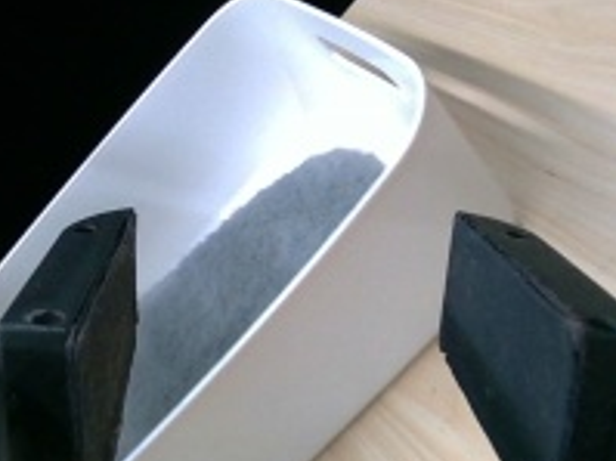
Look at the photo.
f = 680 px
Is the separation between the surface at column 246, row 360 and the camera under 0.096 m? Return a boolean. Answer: False
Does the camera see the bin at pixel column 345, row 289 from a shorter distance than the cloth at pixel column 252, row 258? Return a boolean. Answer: True
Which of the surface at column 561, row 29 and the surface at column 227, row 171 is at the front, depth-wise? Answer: surface at column 561, row 29
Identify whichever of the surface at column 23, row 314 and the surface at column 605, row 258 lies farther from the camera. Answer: surface at column 605, row 258
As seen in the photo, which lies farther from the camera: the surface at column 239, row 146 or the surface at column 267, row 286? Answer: surface at column 239, row 146
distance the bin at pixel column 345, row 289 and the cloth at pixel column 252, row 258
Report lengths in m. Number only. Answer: 0.072
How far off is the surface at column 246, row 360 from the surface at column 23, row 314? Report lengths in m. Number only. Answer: 0.166
